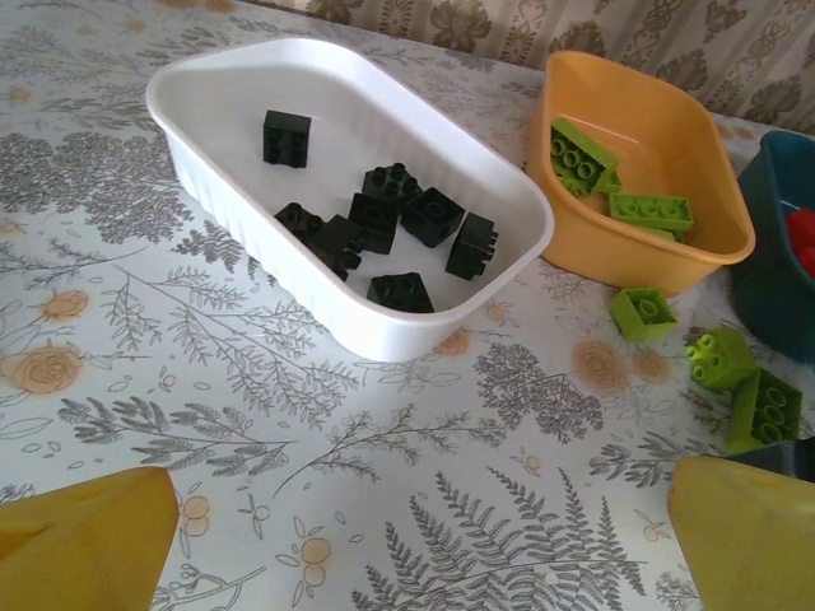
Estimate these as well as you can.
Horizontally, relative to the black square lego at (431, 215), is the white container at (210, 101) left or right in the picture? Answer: left
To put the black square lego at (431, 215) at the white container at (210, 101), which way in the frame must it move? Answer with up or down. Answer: up
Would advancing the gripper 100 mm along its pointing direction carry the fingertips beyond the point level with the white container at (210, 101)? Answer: no
